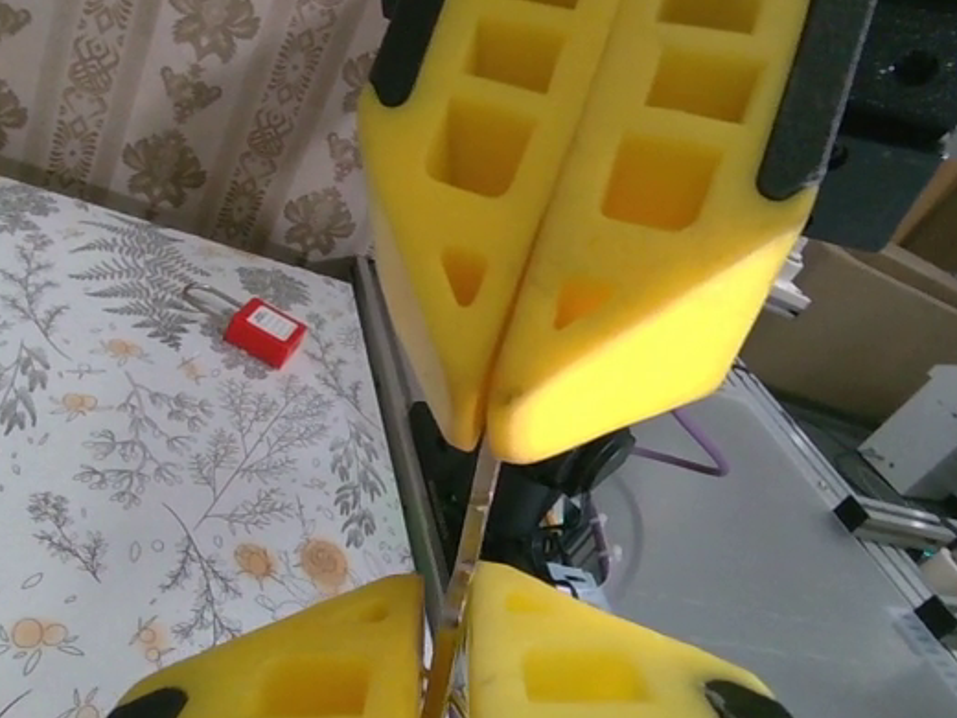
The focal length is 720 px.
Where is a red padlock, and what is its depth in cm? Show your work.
Pixel: (264, 330)
Edges: (228, 343), (251, 299)
Span in the image = √((251 − 228)² + (343 − 299)²) = 50 px
True span ≈ 3.6 cm
Depth = focal length × true span ÷ span in the image = 720 × 3.6 ÷ 50 = 51.8 cm
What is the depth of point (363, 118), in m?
0.082
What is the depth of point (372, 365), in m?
0.567
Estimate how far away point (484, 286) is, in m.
0.074
